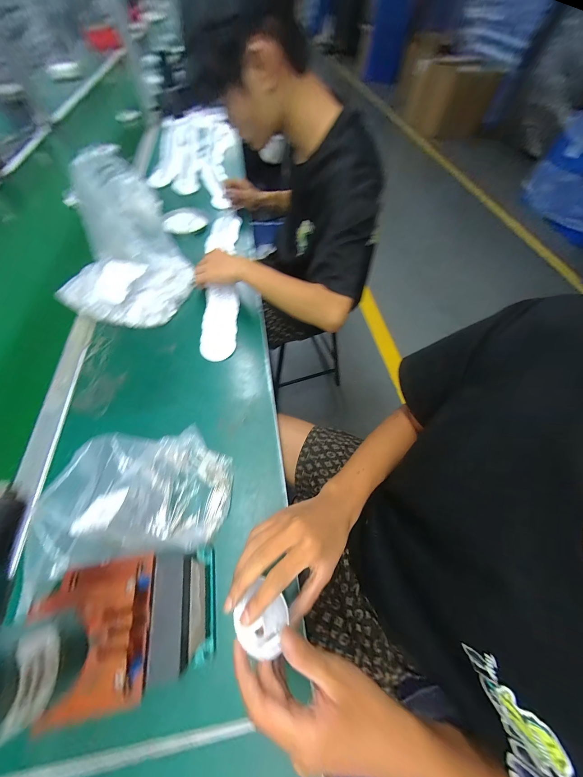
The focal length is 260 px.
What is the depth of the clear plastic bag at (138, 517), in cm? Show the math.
Opposite edges: (27, 535), (233, 474)
Physical size ≈ 28.7 cm
Size in the image = √((233 − 27)² + (535 − 474)²) = 215 px
Depth = focal length × physical size / size in the image = 260 × 28.7 / 215 = 34.7 cm
